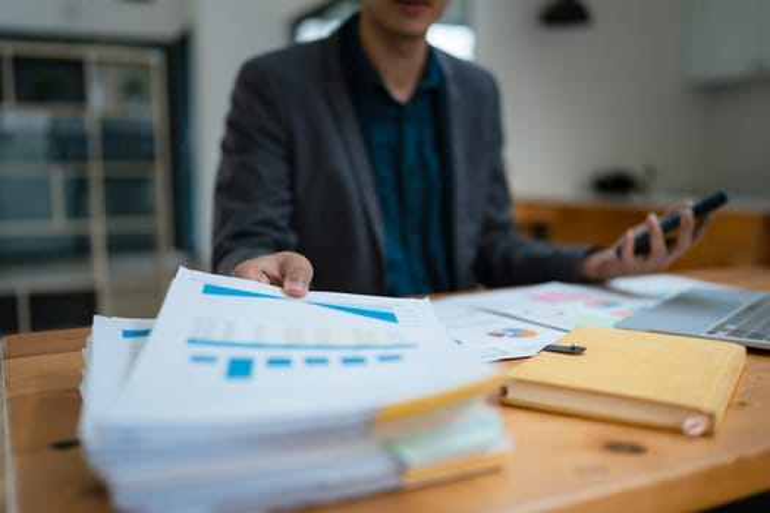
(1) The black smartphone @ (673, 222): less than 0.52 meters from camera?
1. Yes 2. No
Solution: 2.
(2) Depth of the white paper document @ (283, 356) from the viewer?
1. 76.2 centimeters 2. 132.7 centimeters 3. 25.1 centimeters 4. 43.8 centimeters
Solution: 1.
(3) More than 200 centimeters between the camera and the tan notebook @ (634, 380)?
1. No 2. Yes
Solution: 1.
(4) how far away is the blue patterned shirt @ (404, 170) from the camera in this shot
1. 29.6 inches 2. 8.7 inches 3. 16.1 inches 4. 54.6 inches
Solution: 4.
